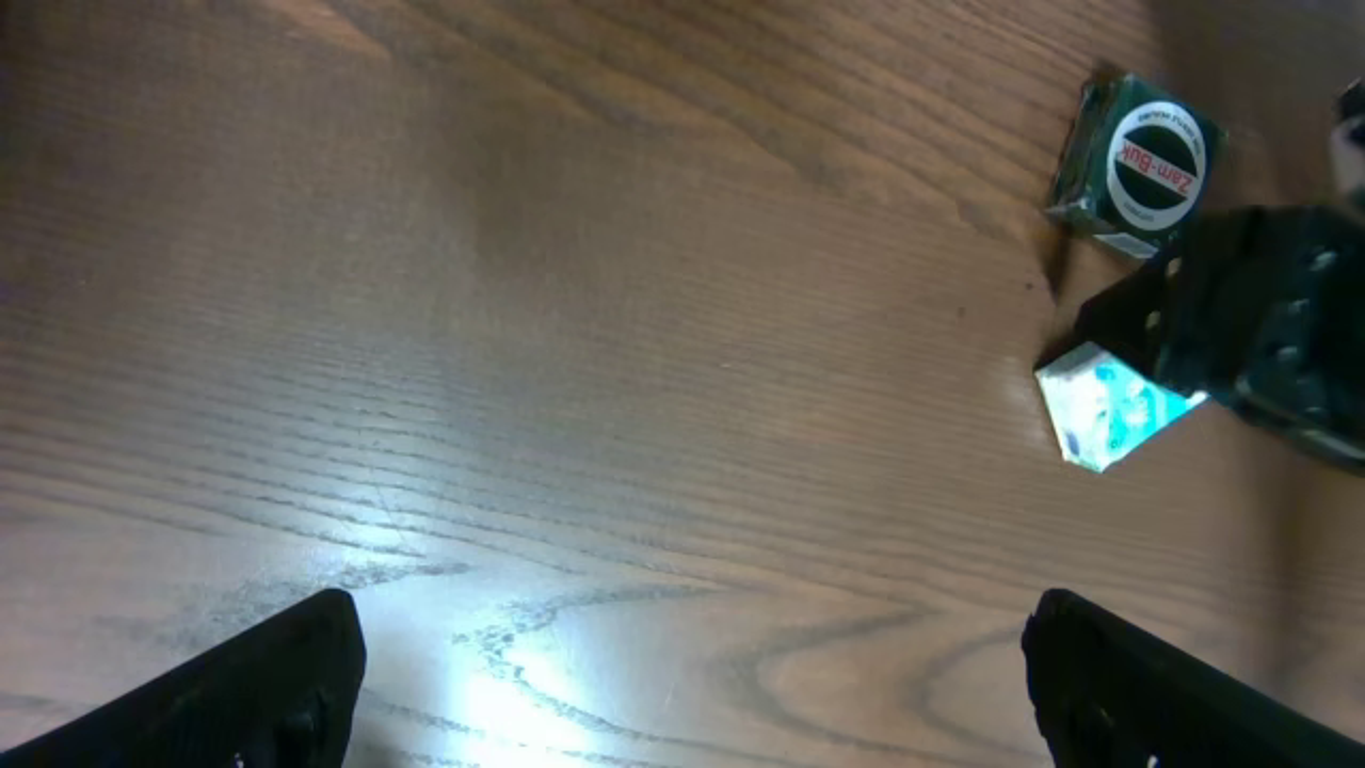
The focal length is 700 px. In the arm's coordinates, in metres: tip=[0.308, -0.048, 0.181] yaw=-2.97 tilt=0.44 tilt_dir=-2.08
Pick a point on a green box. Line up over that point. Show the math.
Green box: pixel (1144, 146)
Spot straight below the gripper: (549, 415)
Error right in the image ≈ 0.260 m
Error up in the image ≈ 0.118 m
Image right, in the arm's axes = (cos(yaw), sin(yaw)) = (cos(-2.97), sin(-2.97)) = (-0.985, -0.171)
Image up, in the arm's axes = (-sin(yaw), cos(yaw)) = (0.171, -0.985)
Move = error right × image right + error up × image up = 0.260 × (-0.985, -0.171) + 0.118 × (0.171, -0.985) = (-0.236, -0.161) m
New position = tip + move = (0.308, -0.048) + (-0.236, -0.161) = (0.072, -0.209) m
Length of the move = √((-0.236)² + (-0.161)²) = 0.286 m
Lined up already (within 0.02 m)? 0.286 ≥ 0.02, so no
